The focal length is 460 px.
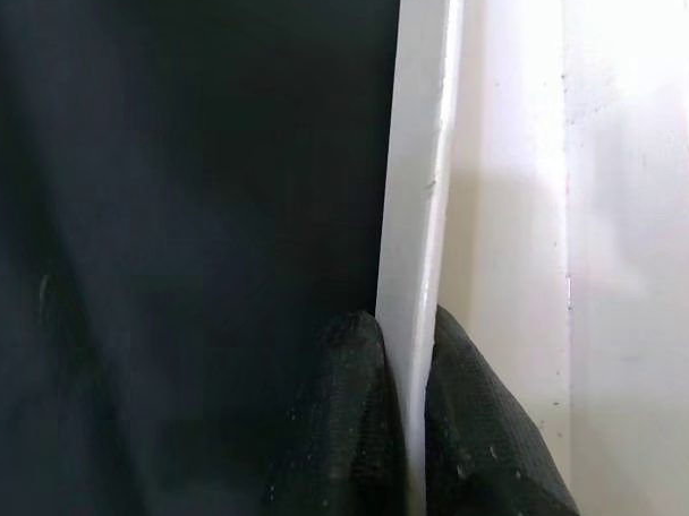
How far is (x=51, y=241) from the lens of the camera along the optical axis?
0.336 feet

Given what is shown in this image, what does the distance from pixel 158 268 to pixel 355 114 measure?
63 mm

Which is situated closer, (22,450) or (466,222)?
(22,450)

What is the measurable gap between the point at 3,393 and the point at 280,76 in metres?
0.096

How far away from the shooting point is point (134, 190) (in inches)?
4.24

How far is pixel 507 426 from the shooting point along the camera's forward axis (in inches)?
2.46

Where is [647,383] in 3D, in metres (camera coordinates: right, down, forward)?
(0.079, 0.033, 0.119)

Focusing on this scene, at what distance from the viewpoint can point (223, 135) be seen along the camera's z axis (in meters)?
0.113

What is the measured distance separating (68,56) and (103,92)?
0.012 meters

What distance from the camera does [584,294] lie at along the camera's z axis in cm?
13.7

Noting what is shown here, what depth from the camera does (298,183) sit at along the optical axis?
11.3 cm

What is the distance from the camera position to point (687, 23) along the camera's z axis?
0.128 metres

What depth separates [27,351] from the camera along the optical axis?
98 millimetres

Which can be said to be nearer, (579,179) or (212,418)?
(212,418)

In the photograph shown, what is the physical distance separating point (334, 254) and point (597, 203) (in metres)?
0.088

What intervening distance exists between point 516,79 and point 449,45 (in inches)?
3.33

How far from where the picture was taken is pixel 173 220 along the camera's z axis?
10.8 cm

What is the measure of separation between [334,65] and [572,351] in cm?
10.7

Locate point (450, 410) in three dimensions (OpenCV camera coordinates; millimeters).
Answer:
(15, 22, 65)

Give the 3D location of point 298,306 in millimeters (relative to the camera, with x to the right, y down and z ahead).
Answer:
(-11, 11, 108)

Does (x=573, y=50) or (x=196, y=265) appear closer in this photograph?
(x=196, y=265)
